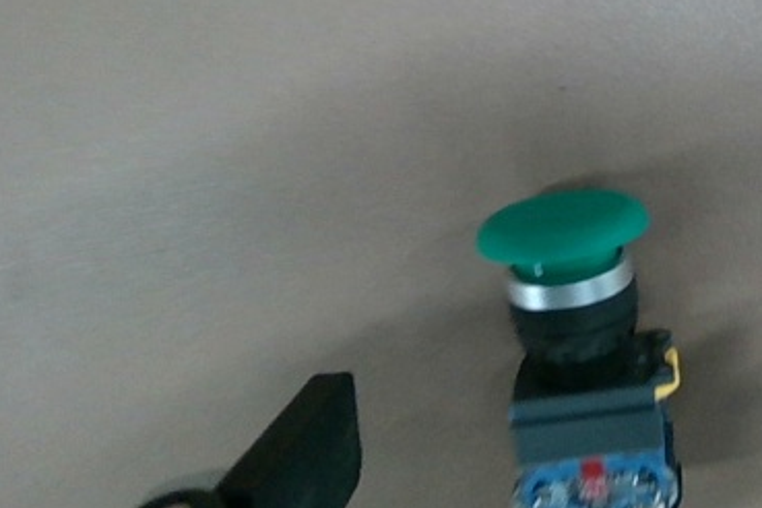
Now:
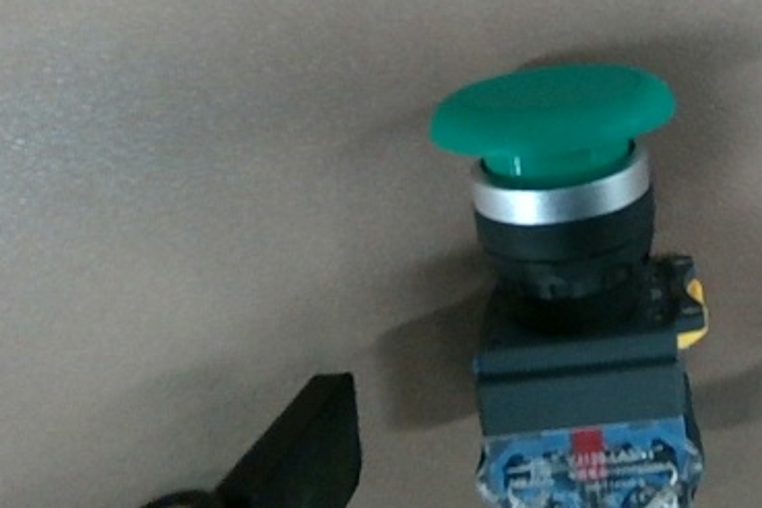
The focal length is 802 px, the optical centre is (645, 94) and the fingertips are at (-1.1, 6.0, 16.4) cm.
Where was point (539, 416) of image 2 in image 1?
[557, 450]
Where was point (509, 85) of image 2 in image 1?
[532, 209]
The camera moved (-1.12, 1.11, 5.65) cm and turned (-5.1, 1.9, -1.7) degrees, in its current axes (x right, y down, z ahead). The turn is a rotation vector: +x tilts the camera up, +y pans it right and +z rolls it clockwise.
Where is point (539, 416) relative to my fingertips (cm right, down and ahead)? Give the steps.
Same point in image 1: (557, 450)
Lens distortion: small
Without the rotation = (557, 450) rotated by (5.1, -1.9, 1.7) degrees = (524, 366)
Parallax in y = 366 - 416 = -50 px
Pixels from centre = 366 - 94 = 272 px
Depth = (focal length * move down - pixels from centre * move ahead) / parallax = (802 * 1.11 - 272 * 5.65) / (-50) = (890.22 - 1536.8) / (-50) = -646.58 / (-50) = 12.9 cm
Right of the camera = (x - centre x) * depth / focal length = (539 - 645) * 12.9 / 802 = -1.7 cm
Down from the camera = (y - centre y) * depth / focal length = (416 - 94) * 12.9 / 802 = 5.2 cm
Offset = (right, down, depth) - fingertips = (-1.7, 5.2, 12.9) - (-1.1, 6.0, 16.4) = (-0.6, -0.8, -3.5) cm
Between the fingers? maybe
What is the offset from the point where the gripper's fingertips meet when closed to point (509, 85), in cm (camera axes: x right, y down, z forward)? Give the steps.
Same point in image 1: (532, 209)
Lens distortion: small
Without the rotation = (532, 209) rotated by (5.1, -1.9, 1.7) degrees = (504, 134)
Parallax in y = 134 - 85 = 49 px
Pixels from centre = 134 - 94 = 40 px
Depth = (focal length * move down - pixels from centre * move ahead) / parallax = (802 * 1.11 - 40 * 5.65) / 49 = (890.22 - 226) / 49 = 664.22 / 49 = 13.6 cm
Right of the camera = (x - centre x) * depth / focal length = (509 - 645) * 13.6 / 802 = -2.3 cm
Down from the camera = (y - centre y) * depth / focal length = (85 - 94) * 13.6 / 802 = -0.2 cm
Offset = (right, down, depth) - fingertips = (-2.3, -0.2, 13.6) - (-1.1, 6.0, 16.4) = (-1.2, -6.2, -2.8) cm
Between the fingers? no
